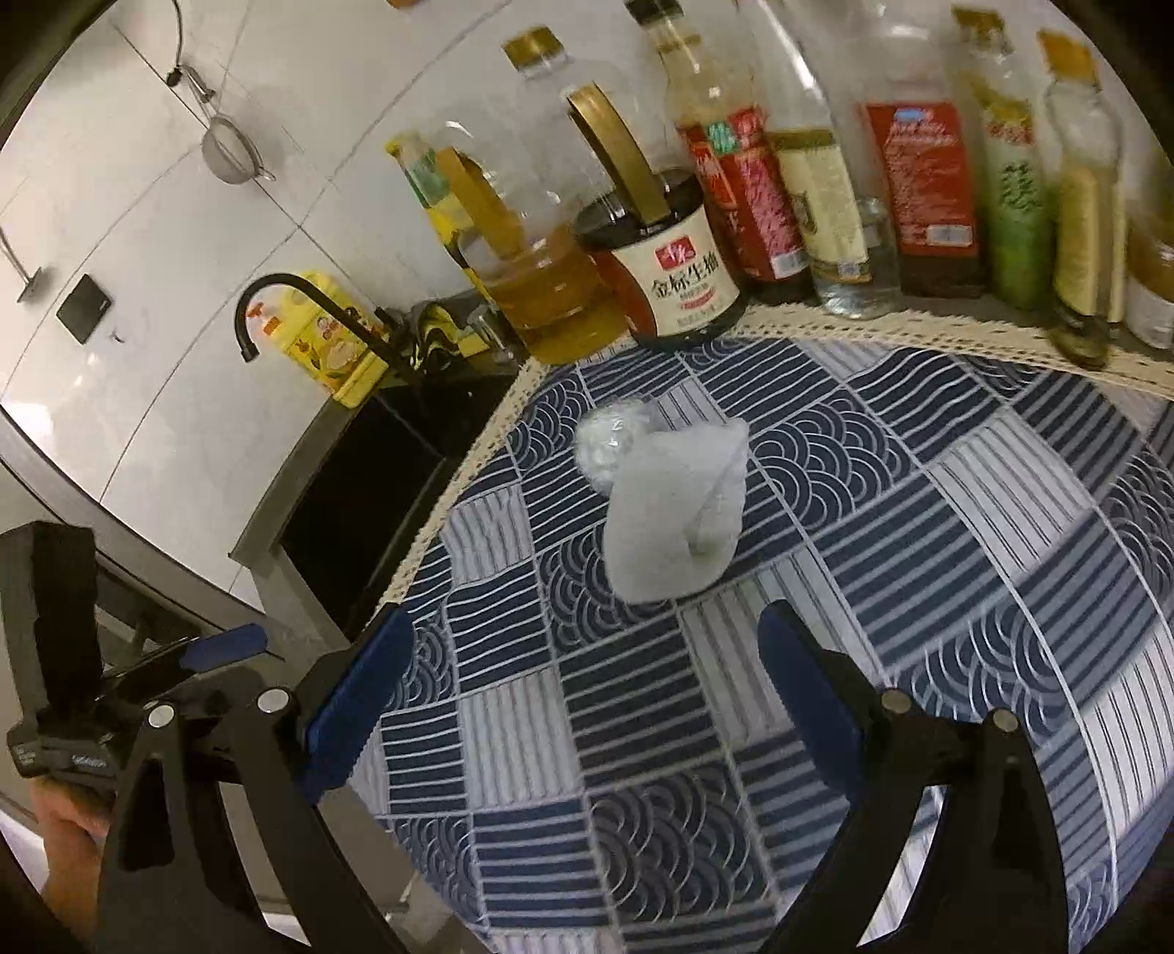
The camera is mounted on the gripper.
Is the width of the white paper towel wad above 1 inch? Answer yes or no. yes
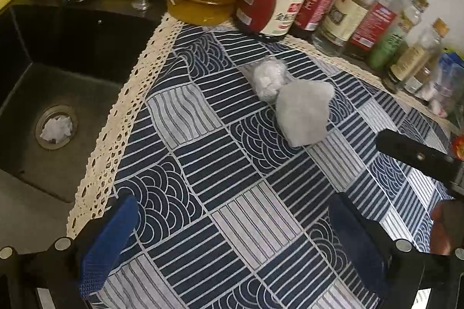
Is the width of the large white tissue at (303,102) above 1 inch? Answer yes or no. yes
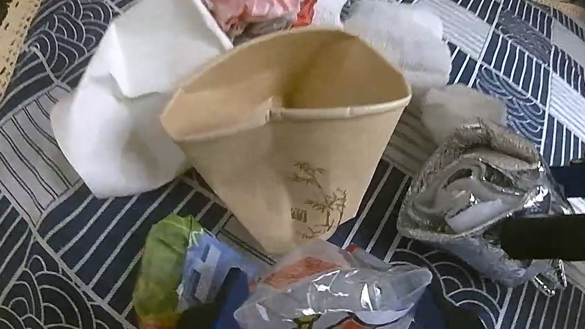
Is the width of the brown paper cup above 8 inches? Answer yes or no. no
